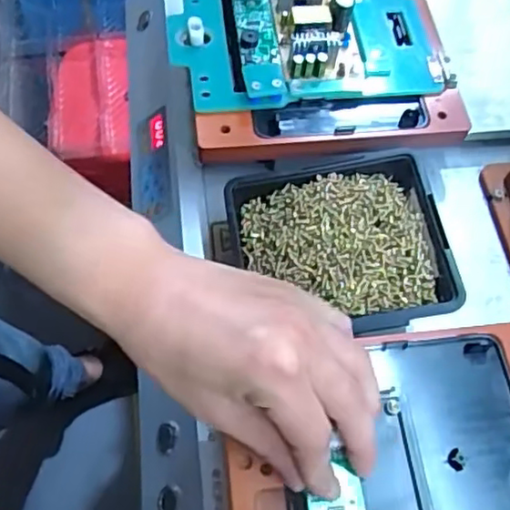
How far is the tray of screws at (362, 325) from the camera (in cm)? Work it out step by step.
Edges: (237, 262), (443, 229)
Physical size: about 14.0 cm
Apparent size = sqrt((443 - 237)^2 + (262 - 229)^2) = 209 px
Focal length: about 630 px
Depth = focal length * physical size / apparent size = 630 * 14.0 / 209 = 42.2 cm
